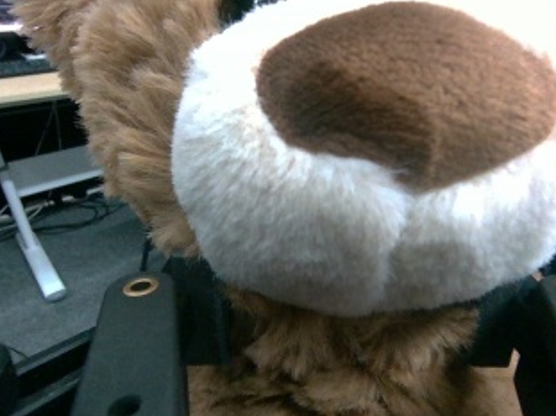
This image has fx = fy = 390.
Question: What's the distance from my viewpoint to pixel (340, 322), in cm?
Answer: 7

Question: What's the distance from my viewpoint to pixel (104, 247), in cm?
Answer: 171

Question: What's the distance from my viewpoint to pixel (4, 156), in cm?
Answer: 160

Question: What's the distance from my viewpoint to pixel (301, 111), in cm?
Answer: 6

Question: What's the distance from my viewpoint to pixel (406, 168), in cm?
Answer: 6

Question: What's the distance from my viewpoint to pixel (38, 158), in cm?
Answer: 158

